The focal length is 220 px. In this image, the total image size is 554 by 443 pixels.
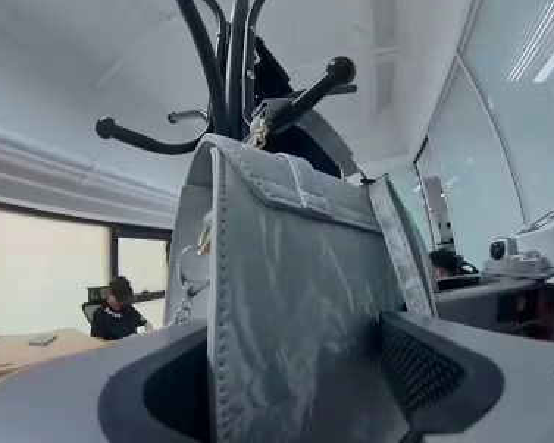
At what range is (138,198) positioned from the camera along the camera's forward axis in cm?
230.6

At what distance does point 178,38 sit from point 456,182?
2826 millimetres

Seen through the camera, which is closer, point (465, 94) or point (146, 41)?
point (465, 94)

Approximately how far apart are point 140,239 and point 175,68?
6.775 feet

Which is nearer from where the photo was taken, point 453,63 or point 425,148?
point 453,63

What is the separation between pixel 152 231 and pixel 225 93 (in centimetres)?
311.6

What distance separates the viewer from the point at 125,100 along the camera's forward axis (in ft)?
6.73

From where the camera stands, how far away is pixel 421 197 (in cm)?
259.8

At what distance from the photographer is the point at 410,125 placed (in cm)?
224.9

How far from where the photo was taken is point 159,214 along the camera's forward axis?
2671 mm

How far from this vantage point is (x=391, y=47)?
1.88 metres

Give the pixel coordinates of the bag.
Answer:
[284,319]

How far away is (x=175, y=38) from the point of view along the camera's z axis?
1.61 m

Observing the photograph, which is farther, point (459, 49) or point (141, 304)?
point (141, 304)

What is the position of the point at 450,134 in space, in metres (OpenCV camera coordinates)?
(1.436, -0.732, 1.431)

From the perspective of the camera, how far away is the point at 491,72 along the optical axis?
728mm

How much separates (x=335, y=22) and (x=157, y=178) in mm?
2582

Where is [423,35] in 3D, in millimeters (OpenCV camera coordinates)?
(1178, -1564, 1240)
